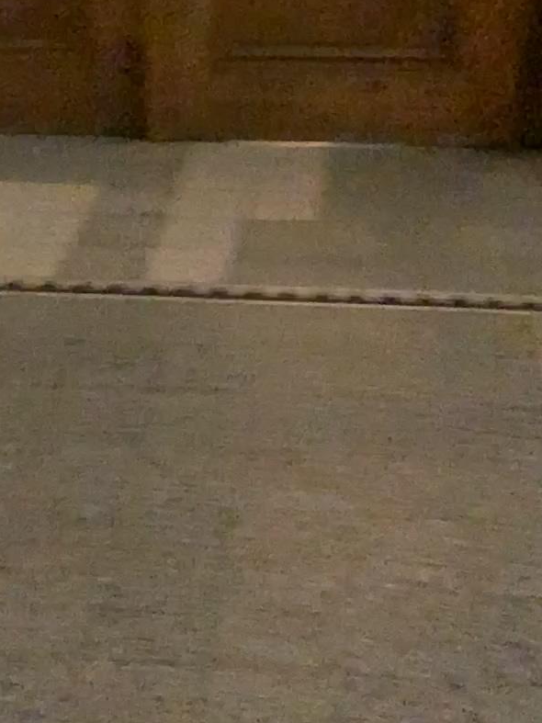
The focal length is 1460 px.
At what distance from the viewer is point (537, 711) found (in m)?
2.16

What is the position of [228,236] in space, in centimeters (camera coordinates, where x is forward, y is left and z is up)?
(362, 11, 31)

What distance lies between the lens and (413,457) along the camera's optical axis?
275cm

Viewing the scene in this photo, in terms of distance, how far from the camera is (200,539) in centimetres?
252

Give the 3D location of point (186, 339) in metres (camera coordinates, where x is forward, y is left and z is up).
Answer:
(3.15, 0.18, 0.05)

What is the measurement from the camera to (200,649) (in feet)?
7.46

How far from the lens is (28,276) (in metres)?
3.41

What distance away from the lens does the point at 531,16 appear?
4062 mm

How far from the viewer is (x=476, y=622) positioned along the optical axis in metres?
2.34

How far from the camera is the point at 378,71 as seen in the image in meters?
4.13

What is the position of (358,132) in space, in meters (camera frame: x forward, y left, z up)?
(4.20, -0.26, 0.66)

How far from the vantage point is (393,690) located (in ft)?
7.23
